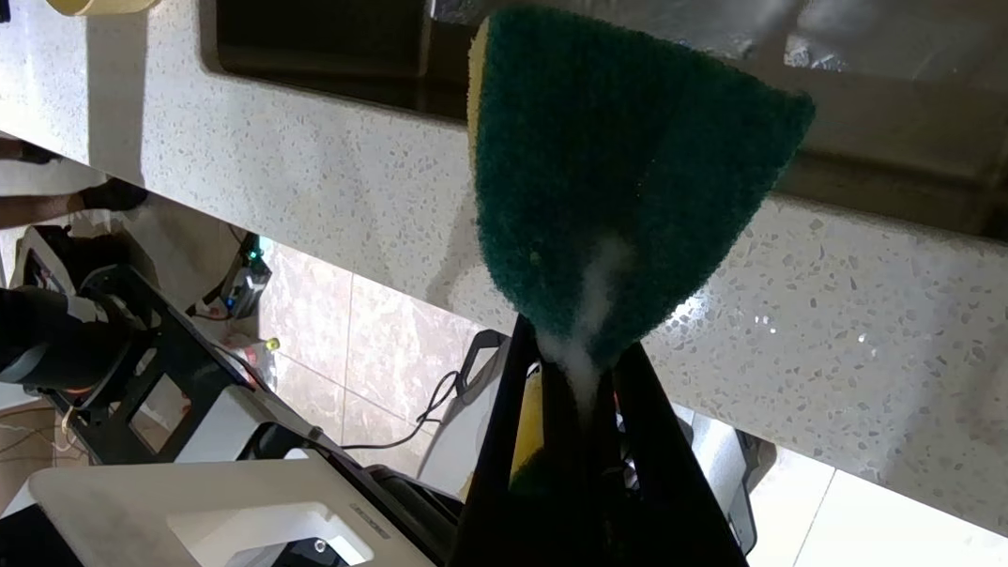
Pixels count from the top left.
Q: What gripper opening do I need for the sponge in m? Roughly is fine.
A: Roughly 0.04 m
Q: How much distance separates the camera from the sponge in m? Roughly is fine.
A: Roughly 0.09 m
